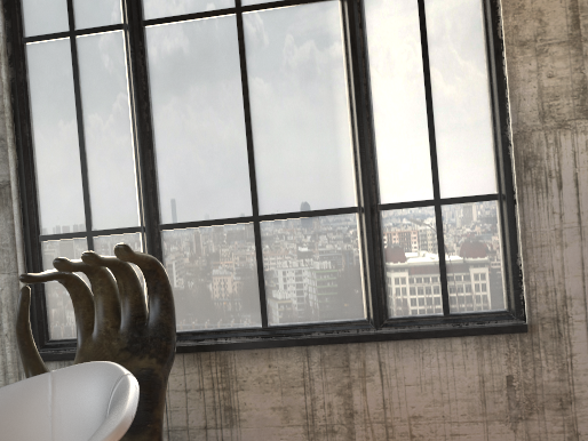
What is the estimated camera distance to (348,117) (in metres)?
4.94

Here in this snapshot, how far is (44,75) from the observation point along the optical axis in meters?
5.27

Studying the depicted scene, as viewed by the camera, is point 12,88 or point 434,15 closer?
point 434,15

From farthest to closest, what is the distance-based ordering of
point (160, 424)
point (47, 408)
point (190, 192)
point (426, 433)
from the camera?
point (190, 192)
point (426, 433)
point (160, 424)
point (47, 408)

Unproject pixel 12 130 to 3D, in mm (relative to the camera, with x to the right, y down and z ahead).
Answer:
(-1467, -466, 5248)

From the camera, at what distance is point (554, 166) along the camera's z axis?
4.64 metres

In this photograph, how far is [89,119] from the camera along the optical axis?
17.1ft

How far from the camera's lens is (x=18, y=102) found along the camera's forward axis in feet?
17.2

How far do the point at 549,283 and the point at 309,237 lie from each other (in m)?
1.15

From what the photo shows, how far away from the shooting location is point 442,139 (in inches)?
191

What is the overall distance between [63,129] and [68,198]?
14.0 inches

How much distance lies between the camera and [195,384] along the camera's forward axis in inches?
196

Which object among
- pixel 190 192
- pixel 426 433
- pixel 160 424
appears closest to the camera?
pixel 160 424

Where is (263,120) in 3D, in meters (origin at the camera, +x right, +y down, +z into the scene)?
(-0.15, -0.49, 5.02)

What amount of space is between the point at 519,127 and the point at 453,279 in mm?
770

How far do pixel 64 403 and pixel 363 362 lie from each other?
1.52 metres

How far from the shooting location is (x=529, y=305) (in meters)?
4.65

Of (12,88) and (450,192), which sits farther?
(12,88)

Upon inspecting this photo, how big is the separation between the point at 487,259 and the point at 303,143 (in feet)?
3.44

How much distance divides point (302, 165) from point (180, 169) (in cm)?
63

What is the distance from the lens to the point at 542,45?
4654mm

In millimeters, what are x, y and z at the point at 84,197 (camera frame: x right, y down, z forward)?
(-1084, -120, 5207)

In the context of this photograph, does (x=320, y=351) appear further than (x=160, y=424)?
Yes
